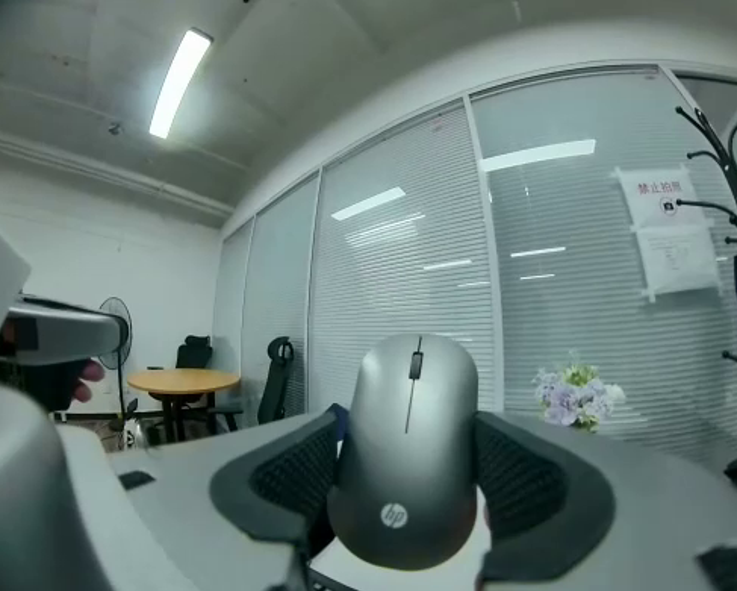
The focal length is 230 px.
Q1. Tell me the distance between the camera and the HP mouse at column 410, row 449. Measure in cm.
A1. 7.2 centimeters

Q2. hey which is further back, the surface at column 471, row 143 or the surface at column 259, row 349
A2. the surface at column 259, row 349

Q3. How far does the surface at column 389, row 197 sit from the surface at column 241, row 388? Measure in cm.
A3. 209.5 centimeters

